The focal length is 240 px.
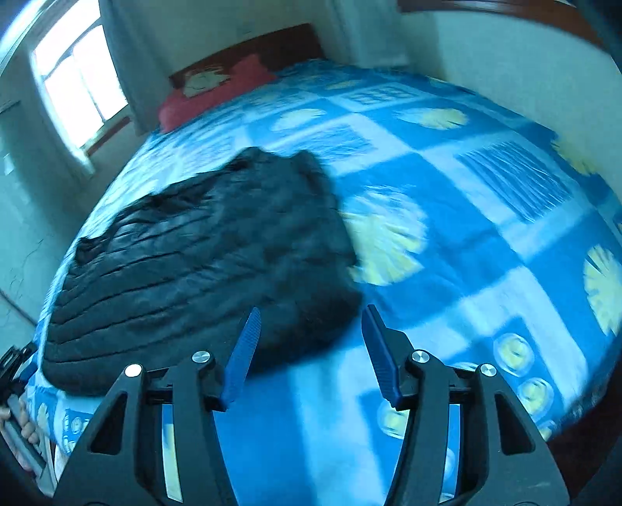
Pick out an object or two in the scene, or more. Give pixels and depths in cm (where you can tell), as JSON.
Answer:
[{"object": "jacket", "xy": [195, 264]}, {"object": "sheet", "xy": [466, 253], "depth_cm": 18.8}]

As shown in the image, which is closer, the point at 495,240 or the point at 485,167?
the point at 495,240

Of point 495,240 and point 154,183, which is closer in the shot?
point 495,240

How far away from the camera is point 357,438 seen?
0.123 m

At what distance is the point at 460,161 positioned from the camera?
10.55 inches

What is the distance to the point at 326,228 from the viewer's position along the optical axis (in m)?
0.239

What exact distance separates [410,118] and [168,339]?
0.513 meters

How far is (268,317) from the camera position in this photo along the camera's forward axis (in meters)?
0.183

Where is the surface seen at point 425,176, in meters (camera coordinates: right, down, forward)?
(0.144, -0.095, 0.267)

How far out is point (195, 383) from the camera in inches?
2.30

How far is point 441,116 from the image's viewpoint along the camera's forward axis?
1.211 feet

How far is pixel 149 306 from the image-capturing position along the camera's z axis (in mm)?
206

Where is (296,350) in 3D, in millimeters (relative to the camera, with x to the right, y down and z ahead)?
(-11, 75, 174)

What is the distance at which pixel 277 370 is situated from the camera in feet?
0.558

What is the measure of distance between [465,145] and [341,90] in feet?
1.711

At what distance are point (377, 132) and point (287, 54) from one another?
163.7 centimetres

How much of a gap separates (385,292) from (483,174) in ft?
0.705

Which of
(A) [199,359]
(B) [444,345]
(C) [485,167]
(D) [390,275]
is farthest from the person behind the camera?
(C) [485,167]
